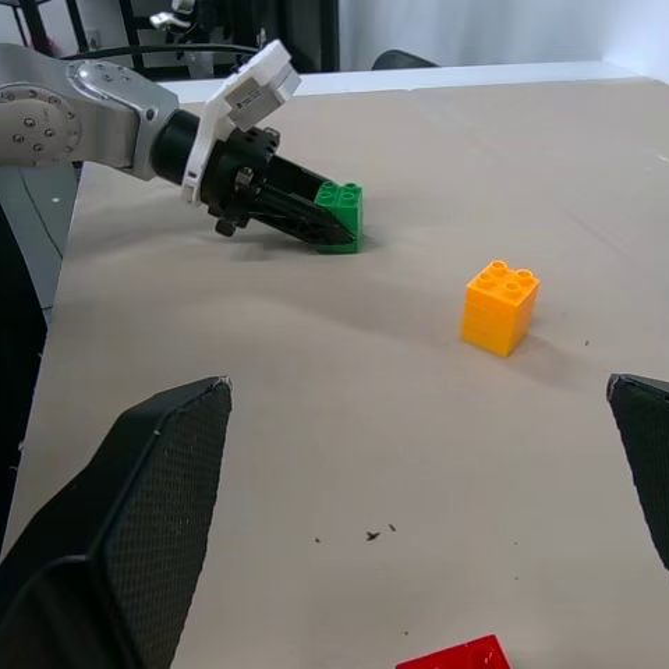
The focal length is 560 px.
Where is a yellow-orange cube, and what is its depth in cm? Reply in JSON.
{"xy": [502, 305], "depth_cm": 30.0}
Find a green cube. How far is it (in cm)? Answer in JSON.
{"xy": [339, 205], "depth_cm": 38.7}
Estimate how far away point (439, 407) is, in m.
0.284
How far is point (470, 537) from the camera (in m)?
0.227
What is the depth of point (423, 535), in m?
0.227
